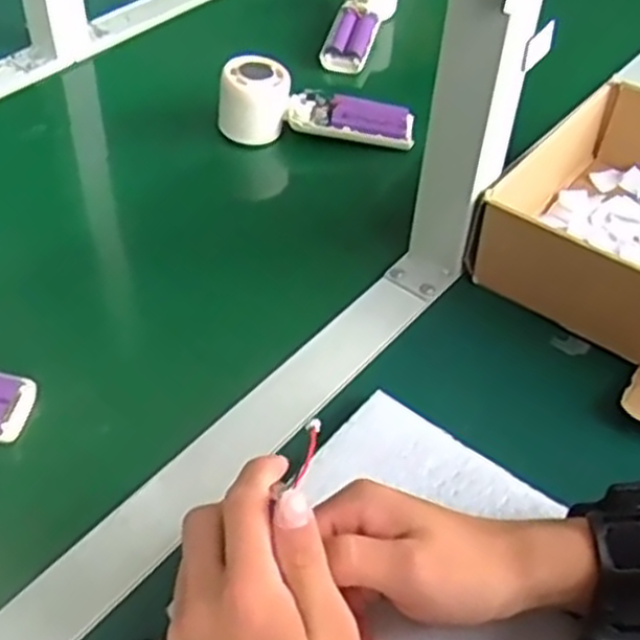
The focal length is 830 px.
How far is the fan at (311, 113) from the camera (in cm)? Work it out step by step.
Endpoints: (218, 109), (413, 114)
Physical span ≈ 16.4 cm
Span in the image = √((413 − 218)² + (114 − 109)²) = 195 px
Distance = focal length × physical span / span in the image = 830 × 16.4 / 195 = 69.8 cm
